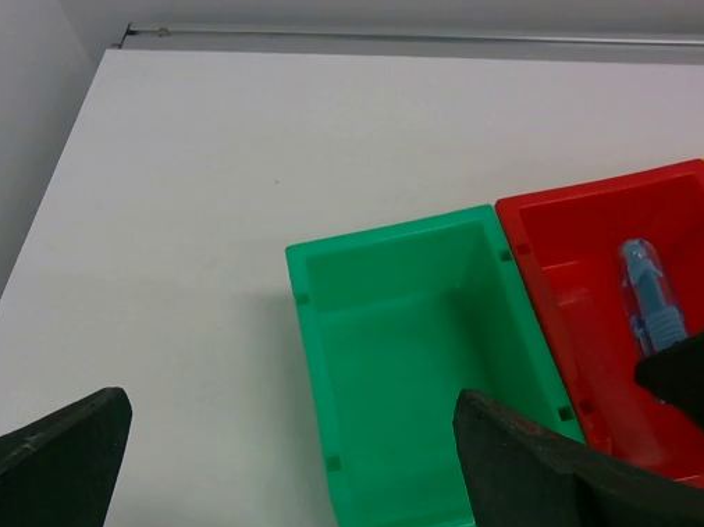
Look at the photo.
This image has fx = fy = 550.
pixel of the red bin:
(571, 276)
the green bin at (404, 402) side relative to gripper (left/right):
right
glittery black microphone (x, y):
not in frame
